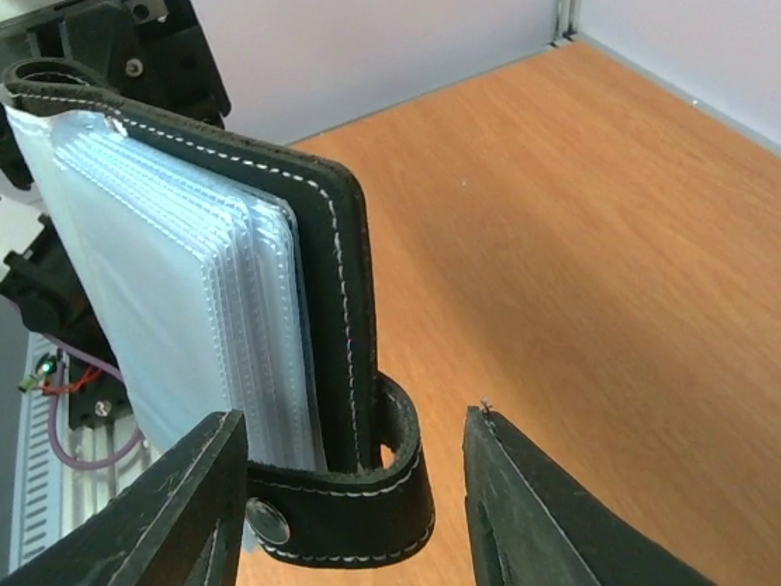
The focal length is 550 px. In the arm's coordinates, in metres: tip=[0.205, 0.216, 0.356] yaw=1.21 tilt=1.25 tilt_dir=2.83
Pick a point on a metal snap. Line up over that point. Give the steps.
Metal snap: at (268, 523)
Going straight down, the gripper lands at: (361, 461)
Offset right in the picture ≈ -0.019 m
Offset up in the picture ≈ -0.007 m
Picture right, in the arm's axes = (cos(yaw), sin(yaw)) = (cos(1.21), sin(1.21)) = (0.353, 0.936)
Picture up, in the arm's axes = (-sin(yaw), cos(yaw)) = (-0.936, 0.353)
Move = offset right · picture right + offset up · picture up = -0.019 · (0.353, 0.936) + (-0.007) · (-0.936, 0.353) = (0.000, -0.020) m
Target = tip + move = (0.205, 0.216) + (0.000, -0.020) = (0.205, 0.196) m
Distance to move = √(0.000² + (-0.020)²) = 0.02000 m
Lined up already (within 0.02 m)? 0.02000 ≥ 0.02, so no
